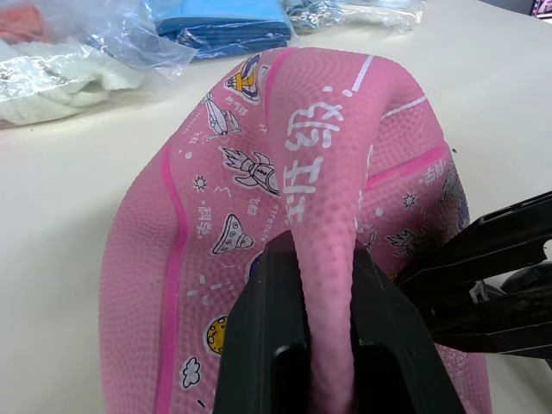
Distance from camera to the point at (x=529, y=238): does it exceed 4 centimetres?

Yes

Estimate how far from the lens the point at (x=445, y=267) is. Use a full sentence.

The distance between the lens and the point at (x=445, y=267) is 11.2 centimetres.

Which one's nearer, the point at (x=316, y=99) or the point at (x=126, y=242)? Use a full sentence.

From the camera's viewpoint, the closer of the point at (x=316, y=99) and the point at (x=126, y=242) is the point at (x=316, y=99).

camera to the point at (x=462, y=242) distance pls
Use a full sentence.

The point at (x=462, y=242) lies at roughly 10.8 centimetres from the camera.

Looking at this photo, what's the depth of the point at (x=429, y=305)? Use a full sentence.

The image puts the point at (x=429, y=305) at a depth of 11.9 centimetres.

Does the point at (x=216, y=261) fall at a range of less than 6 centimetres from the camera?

No

